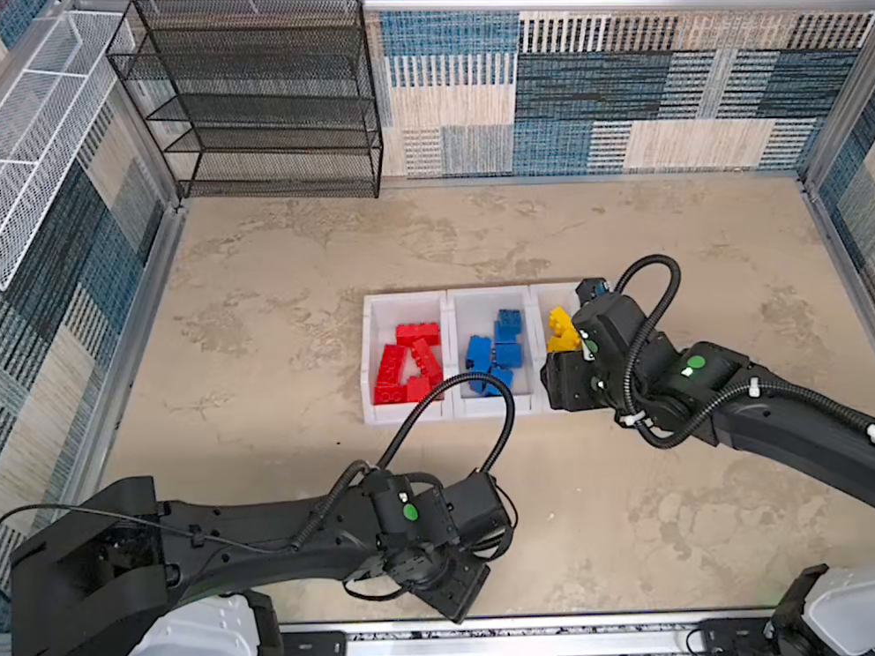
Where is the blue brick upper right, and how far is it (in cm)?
(478, 360), 95.0 cm
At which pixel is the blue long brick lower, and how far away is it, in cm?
(508, 353), 99.5 cm
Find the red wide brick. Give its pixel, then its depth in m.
(407, 334), 0.994 m
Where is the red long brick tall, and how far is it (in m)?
(389, 389), 0.942 m
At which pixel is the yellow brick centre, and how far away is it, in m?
(563, 331), 0.983 m
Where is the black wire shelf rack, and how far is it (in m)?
(243, 97), 1.118 m
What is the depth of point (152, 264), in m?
1.183
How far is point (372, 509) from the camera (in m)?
0.571
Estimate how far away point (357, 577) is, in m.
0.569
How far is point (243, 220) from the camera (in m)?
1.179
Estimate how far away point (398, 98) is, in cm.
113.1
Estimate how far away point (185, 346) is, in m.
1.018
